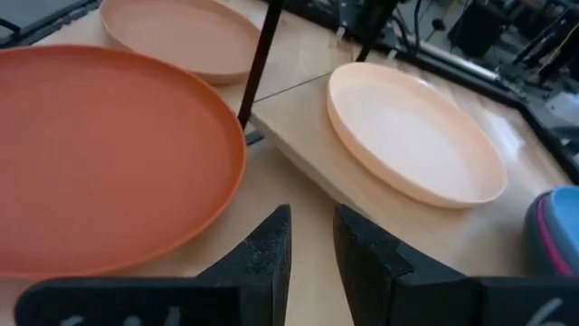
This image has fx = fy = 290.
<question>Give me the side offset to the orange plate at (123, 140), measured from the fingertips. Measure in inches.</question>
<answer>left: 5.3 inches</answer>
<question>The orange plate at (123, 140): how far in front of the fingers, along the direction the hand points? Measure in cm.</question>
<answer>around 11.5 centimeters</answer>
